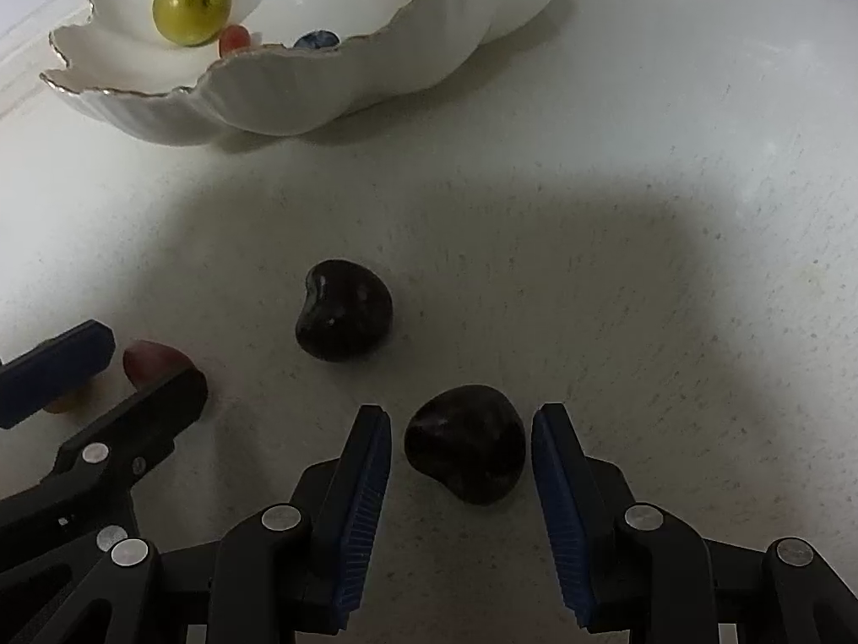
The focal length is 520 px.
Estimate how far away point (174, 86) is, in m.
0.232
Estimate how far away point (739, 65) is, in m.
0.206
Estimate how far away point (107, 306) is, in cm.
17.7
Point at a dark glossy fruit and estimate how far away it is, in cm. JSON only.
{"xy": [343, 320], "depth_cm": 13.9}
